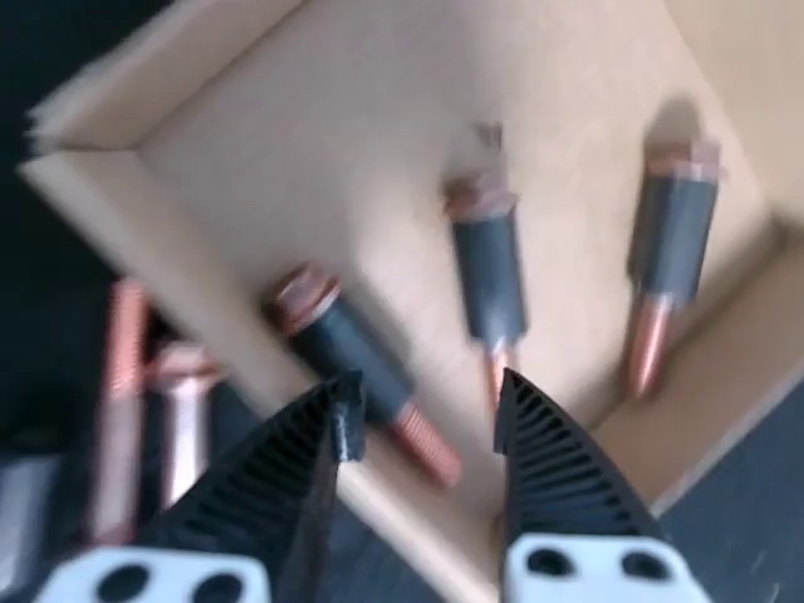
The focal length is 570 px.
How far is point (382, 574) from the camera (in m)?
0.185
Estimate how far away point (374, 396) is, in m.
0.160
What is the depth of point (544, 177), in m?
0.174
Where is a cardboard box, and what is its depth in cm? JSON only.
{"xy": [255, 137], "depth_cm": 15.3}
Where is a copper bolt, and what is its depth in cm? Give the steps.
Position in the image: (113, 499)
Edge pixels: (99, 410), (141, 414)
Size in the image = sqrt((141 - 99)**2 + (414 - 410)**2) = 42 px
True size ~ 1.1 cm
Depth = focal length * true size / size in the image = 570 * 1.1 / 42 = 14.9 cm
